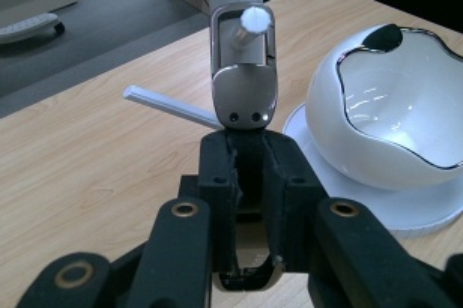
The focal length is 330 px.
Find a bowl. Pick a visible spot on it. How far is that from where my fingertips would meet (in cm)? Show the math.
Where the fingertips would meet: pixel (239, 161), depth ≈ 11.4 cm
Bowl: pixel (399, 102), depth ≈ 29.7 cm
Forward = object depth − fingertip depth = 29.7 − 11.4 = 18.3 cm
Right of the fingertips ≈ 16.1 cm
Down from the fingertips ≈ -4.1 cm
Total distance = √(forward² + right² + down²) = √(18.3² + 16.1² + (-4.1)²) = 24.7 cm
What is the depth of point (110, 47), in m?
1.640
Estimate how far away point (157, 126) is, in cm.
36.6
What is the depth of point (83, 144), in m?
0.358
